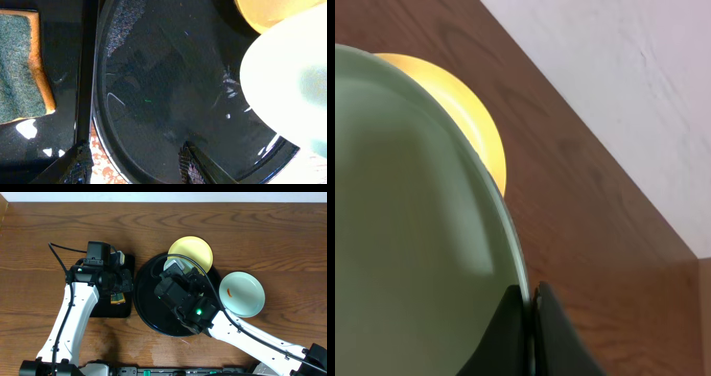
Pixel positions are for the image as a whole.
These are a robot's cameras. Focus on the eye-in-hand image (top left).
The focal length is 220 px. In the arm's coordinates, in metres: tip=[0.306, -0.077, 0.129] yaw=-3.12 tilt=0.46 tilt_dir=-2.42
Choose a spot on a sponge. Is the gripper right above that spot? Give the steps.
Sponge: at (10, 64)
Where the gripper would land: (88, 88)
Offset right in the image ≈ -0.063 m
Offset up in the image ≈ 0.028 m
Image right, in the arm's axes = (cos(yaw), sin(yaw)) = (cos(-3.12), sin(-3.12)) = (-1.000, -0.022)
Image up, in the arm's axes = (-sin(yaw), cos(yaw)) = (0.022, -1.000)
Move = offset right * image right + offset up * image up = -0.063 * (-1.000, -0.022) + 0.028 * (0.022, -1.000) = (0.064, -0.027) m
New position = tip + move = (0.306, -0.077) + (0.064, -0.027) = (0.370, -0.104) m
Length of the move = sqrt(0.064^2 + (-0.027)^2) = 0.069 m
Lined up (within 0.02 m)? 0.069 >= 0.02, so no
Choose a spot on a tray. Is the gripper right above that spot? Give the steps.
Tray: at (168, 88)
Where the gripper would land: (88, 88)
Offset right in the image ≈ 0.092 m
Offset up in the image ≈ -0.007 m
Image right, in the arm's axes = (cos(yaw), sin(yaw)) = (cos(-3.12), sin(-3.12)) = (-1.000, -0.022)
Image up, in the arm's axes = (-sin(yaw), cos(yaw)) = (0.022, -1.000)
Move = offset right * image right + offset up * image up = 0.092 * (-1.000, -0.022) + (-0.007) * (0.022, -1.000) = (-0.092, 0.005) m
New position = tip + move = (0.306, -0.077) + (-0.092, 0.005) = (0.214, -0.072) m
Length of the move = sqrt((-0.092)^2 + 0.005^2) = 0.092 m
Lined up (within 0.02 m)? 0.092 >= 0.02, so no
